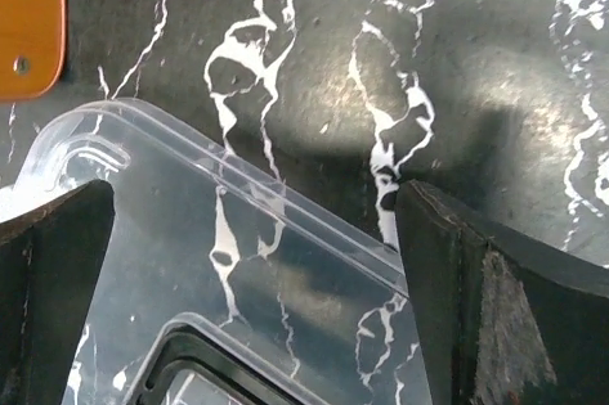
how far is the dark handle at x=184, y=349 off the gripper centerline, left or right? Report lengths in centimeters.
left 3 centimeters

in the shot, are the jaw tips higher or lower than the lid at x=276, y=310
higher

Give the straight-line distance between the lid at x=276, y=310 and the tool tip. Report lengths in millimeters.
around 48 millimeters

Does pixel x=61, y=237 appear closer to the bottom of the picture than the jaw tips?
yes

